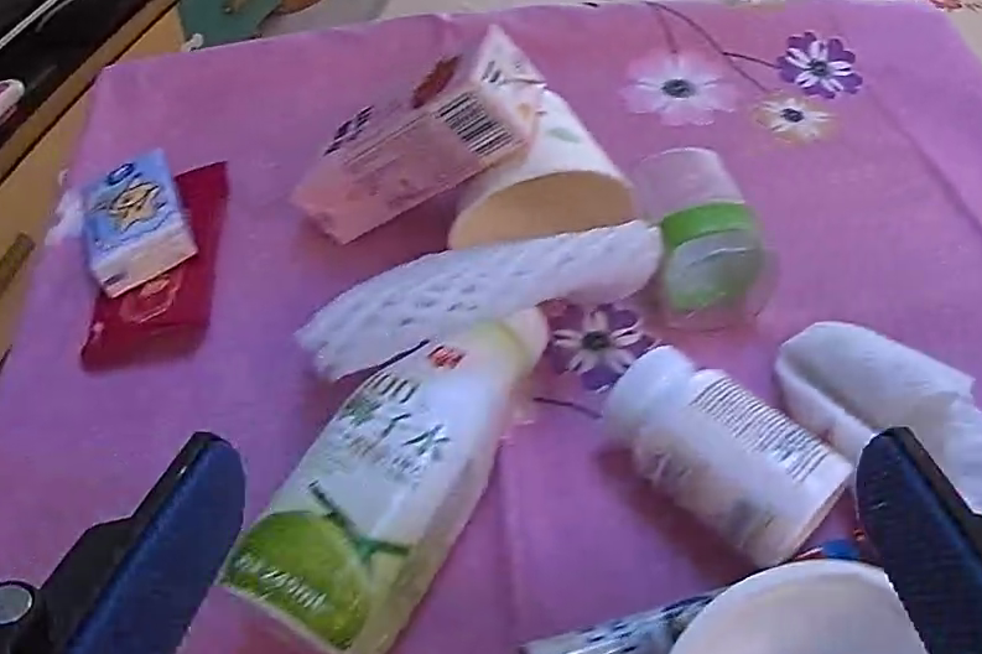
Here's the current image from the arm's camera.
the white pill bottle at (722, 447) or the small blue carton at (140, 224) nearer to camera the white pill bottle
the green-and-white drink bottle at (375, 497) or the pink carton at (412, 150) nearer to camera the green-and-white drink bottle
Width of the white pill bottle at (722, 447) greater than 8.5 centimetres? no
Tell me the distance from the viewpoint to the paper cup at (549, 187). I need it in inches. 12.3 inches
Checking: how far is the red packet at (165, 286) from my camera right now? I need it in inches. 13.7 inches
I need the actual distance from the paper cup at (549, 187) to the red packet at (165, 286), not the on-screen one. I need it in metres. 0.200 metres
